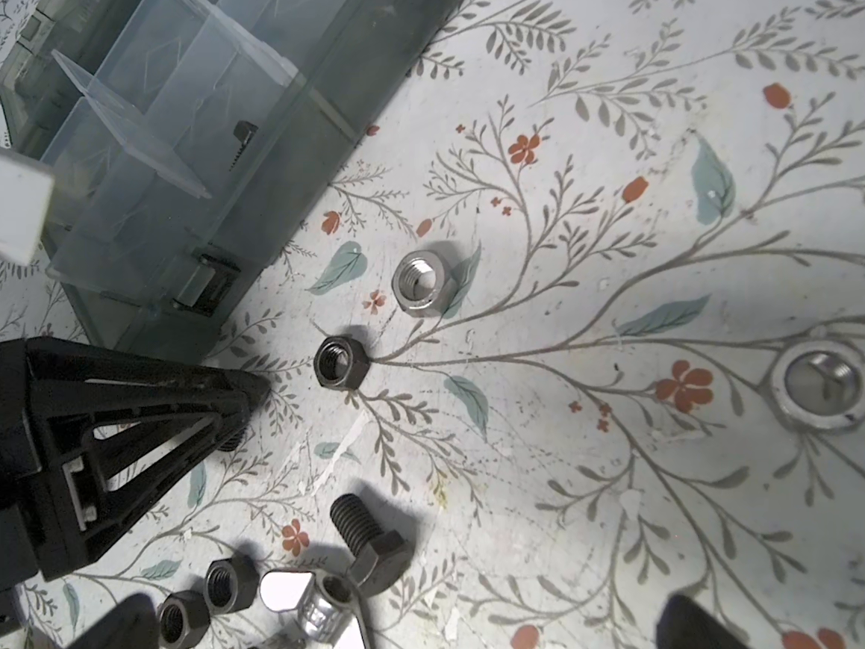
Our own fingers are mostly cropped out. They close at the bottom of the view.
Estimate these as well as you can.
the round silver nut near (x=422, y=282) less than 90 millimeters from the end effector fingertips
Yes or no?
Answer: No.
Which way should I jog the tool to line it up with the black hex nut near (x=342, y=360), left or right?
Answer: Left.
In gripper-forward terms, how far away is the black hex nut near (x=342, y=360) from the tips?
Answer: Roughly 136 millimeters.
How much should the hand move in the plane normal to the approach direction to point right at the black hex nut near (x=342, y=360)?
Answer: Left by 27 millimeters and down by 24 millimeters.
